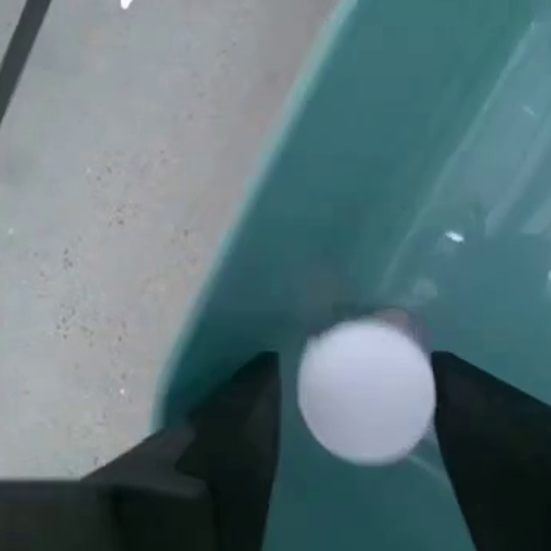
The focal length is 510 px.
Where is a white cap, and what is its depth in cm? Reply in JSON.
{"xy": [364, 377], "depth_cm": 9.8}
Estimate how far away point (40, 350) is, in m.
0.20
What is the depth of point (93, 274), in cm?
18.7
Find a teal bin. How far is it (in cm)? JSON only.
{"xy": [529, 181], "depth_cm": 14.0}
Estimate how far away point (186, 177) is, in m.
0.17
